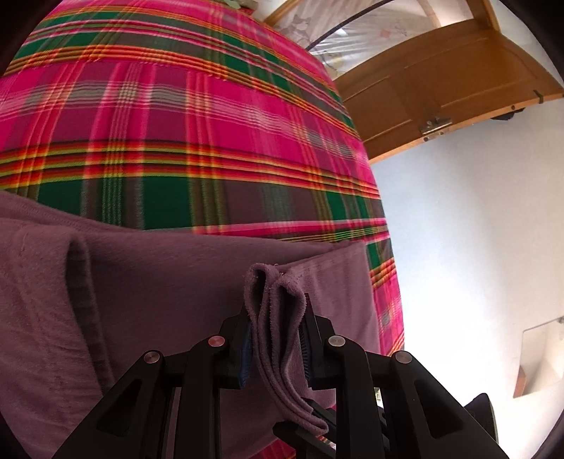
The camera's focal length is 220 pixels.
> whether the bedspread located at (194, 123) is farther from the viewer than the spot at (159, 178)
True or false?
True.
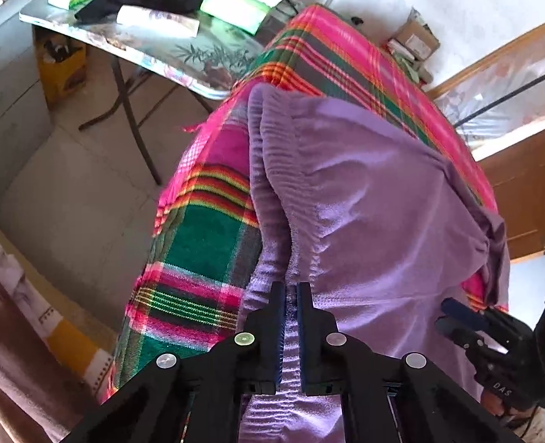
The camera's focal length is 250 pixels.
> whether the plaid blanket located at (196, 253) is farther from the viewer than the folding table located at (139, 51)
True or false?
False.
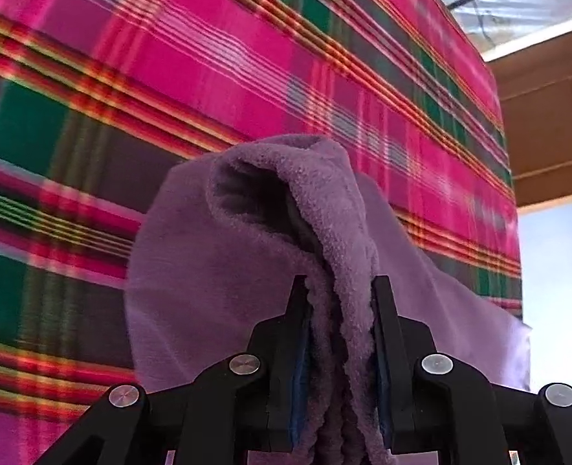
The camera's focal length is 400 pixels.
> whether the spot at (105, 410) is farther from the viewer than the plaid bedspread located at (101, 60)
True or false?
False.
